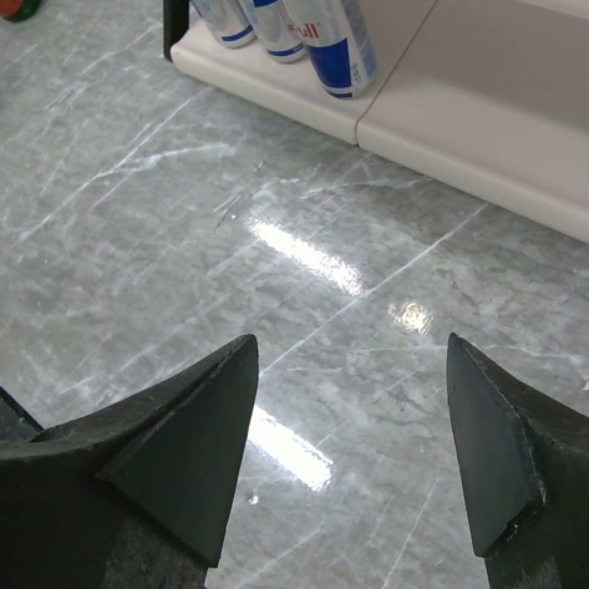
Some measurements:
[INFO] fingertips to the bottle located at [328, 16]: 29.1 cm
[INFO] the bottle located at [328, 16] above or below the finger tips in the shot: above
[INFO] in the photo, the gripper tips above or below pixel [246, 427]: above
